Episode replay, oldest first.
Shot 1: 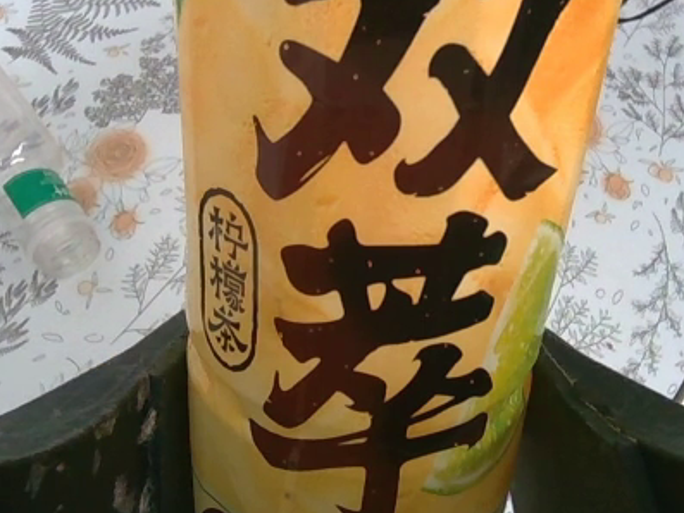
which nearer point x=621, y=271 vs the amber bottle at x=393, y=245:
amber bottle at x=393, y=245
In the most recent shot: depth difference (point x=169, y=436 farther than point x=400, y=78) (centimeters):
3.5
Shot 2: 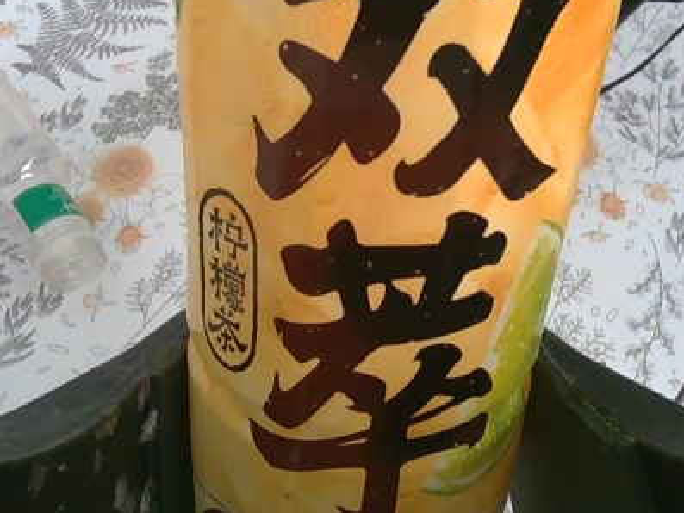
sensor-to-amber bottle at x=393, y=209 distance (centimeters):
8.1
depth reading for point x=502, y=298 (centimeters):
9.1
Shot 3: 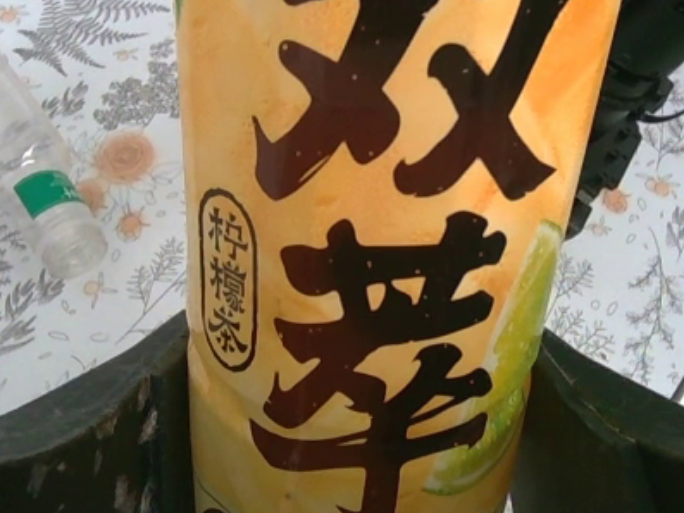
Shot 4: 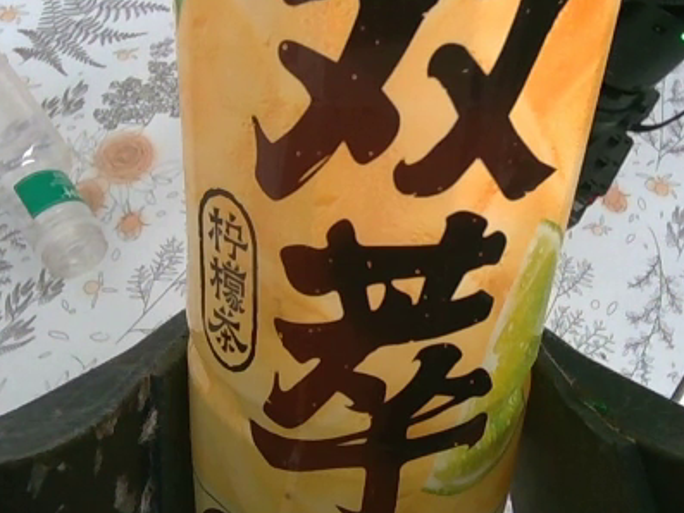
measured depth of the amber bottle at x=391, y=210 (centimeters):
7.4
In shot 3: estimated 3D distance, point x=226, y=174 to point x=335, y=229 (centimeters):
1.5
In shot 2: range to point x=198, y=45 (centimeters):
8.1
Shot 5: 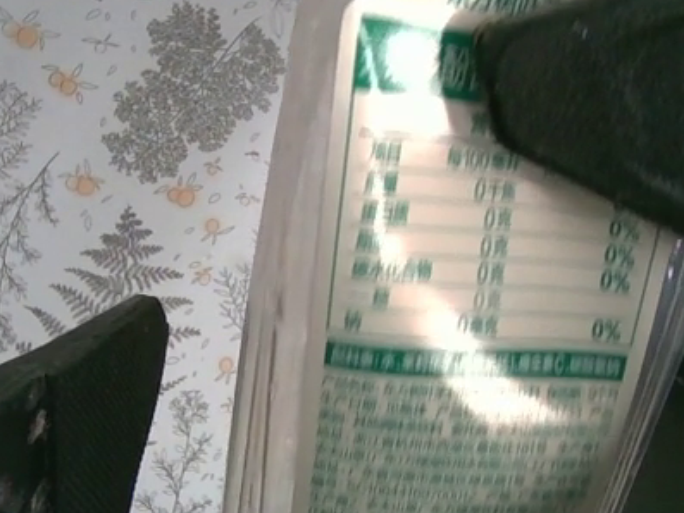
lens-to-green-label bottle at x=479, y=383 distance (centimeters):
8.0
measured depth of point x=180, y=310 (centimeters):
42.7
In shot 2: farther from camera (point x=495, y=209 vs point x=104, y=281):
point x=104, y=281
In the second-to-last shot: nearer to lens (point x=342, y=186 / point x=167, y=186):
point x=342, y=186
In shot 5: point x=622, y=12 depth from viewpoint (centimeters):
6.3
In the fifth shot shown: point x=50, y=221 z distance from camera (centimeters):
40.4
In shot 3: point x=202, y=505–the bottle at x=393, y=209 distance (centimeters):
6.3
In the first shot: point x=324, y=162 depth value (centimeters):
7.3
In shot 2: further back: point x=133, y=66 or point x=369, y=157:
point x=133, y=66
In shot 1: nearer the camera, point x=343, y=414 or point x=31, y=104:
point x=343, y=414
